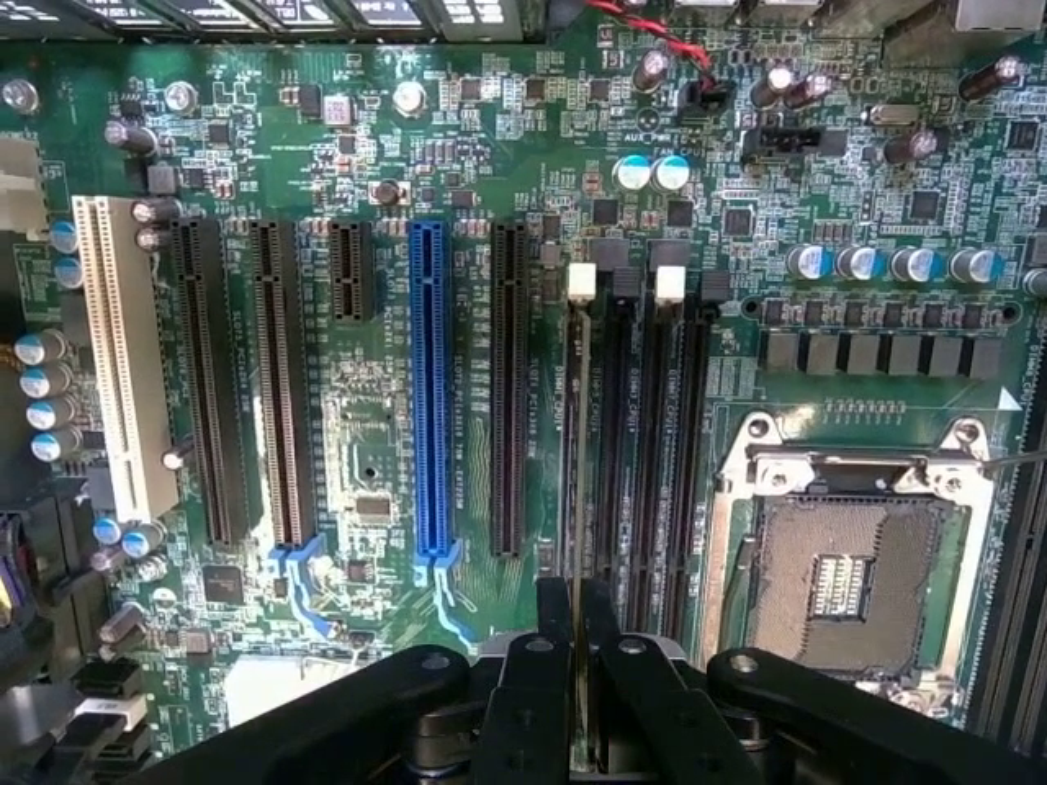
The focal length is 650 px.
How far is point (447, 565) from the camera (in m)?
0.175
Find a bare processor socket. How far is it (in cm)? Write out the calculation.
Location: (843, 565)
Edge pixels: (710, 529), (979, 564)
Size in pixels = √((979 − 710)² + (564 − 529)²) = 271 px
Actual size ≈ 7.8 cm
Distance from the camera = focal length × actual size / size in pixels = 650 × 7.8 / 271 = 18.7 cm
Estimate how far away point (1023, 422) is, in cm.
17.1
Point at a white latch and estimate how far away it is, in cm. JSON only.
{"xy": [581, 283], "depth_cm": 15.0}
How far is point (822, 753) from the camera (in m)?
0.087
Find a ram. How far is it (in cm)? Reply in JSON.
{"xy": [576, 466], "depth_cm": 17.9}
